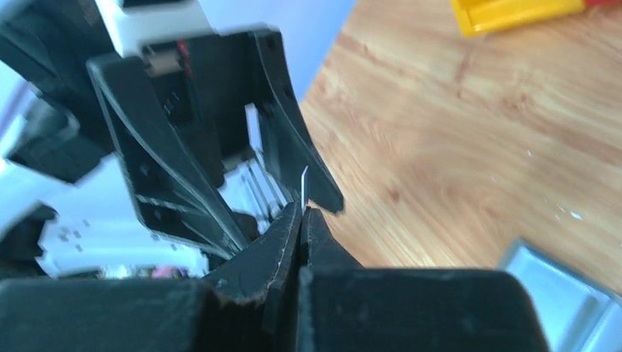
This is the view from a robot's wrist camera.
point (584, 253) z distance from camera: 11.0 inches
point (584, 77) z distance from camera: 12.4 inches
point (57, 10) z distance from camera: 8.5 inches
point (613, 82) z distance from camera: 11.6 inches
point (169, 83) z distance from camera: 8.1 inches
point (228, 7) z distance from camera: 25.6 inches
